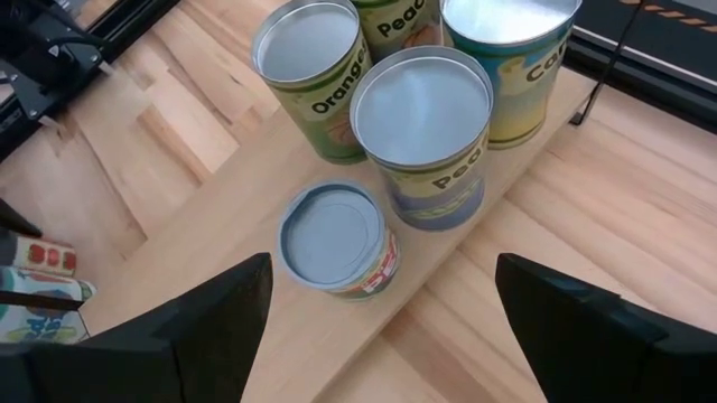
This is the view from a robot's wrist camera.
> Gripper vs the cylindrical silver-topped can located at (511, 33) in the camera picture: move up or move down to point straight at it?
up
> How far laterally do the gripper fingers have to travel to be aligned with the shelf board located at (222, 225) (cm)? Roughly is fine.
left by 12 centimetres
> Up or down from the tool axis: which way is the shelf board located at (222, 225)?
down
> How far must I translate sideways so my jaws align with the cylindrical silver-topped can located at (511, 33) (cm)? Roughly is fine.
right by 7 centimetres
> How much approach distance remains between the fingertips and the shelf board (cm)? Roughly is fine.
around 18 centimetres
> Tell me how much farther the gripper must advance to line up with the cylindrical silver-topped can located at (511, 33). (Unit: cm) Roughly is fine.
around 10 centimetres
